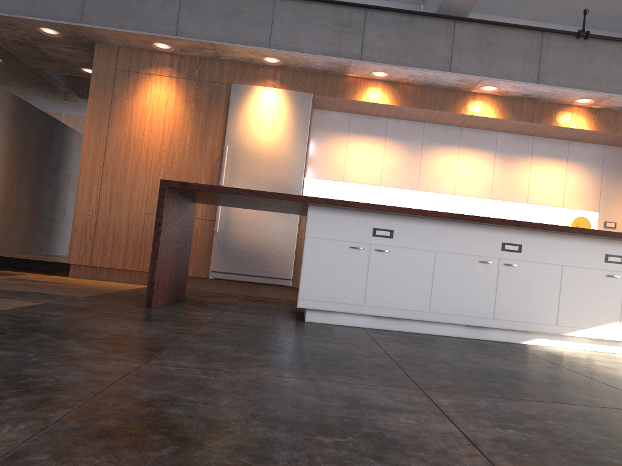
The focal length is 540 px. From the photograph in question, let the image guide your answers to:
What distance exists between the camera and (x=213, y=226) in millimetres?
6218

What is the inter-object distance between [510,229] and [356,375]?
97.2 inches

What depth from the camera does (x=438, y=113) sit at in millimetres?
6553

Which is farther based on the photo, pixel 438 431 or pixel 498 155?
pixel 498 155

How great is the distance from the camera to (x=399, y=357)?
2942 mm

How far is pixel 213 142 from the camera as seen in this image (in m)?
6.25

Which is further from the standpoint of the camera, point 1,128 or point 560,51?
point 1,128

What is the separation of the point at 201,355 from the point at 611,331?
11.2 feet

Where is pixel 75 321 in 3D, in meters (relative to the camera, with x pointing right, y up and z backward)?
(-1.42, -0.42, -2.94)

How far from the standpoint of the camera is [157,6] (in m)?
5.77

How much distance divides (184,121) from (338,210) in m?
2.94

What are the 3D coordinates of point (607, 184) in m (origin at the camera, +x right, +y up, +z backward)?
(3.62, 0.79, -7.11)

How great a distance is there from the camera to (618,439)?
173 centimetres

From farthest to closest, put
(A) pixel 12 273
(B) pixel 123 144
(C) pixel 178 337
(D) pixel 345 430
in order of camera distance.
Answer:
(B) pixel 123 144 → (A) pixel 12 273 → (C) pixel 178 337 → (D) pixel 345 430

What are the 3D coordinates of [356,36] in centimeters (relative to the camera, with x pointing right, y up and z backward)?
(24, 229, -590)

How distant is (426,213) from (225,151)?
295cm

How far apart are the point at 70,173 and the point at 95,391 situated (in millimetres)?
7779

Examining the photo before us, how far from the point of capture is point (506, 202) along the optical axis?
7.10 meters

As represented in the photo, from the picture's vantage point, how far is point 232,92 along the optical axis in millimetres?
6246

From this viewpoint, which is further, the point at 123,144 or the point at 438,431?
the point at 123,144

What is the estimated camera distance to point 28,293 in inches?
159

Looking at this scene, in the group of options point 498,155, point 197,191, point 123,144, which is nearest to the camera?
point 197,191

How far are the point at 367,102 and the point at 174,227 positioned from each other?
121 inches
